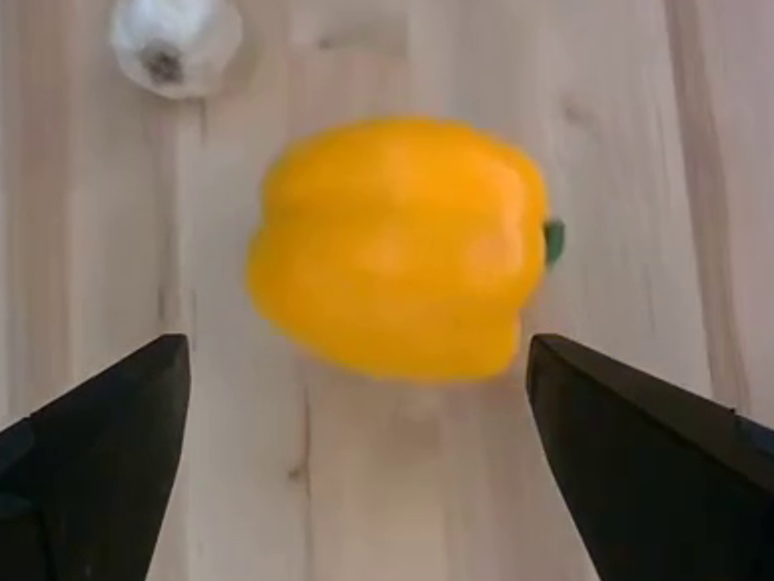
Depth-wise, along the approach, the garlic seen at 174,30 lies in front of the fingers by 12 centimetres.
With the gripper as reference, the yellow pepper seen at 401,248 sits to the right.
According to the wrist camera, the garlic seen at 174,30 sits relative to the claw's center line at 5 centimetres up.
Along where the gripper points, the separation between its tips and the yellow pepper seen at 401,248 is 6 centimetres.
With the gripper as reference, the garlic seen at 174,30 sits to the left.
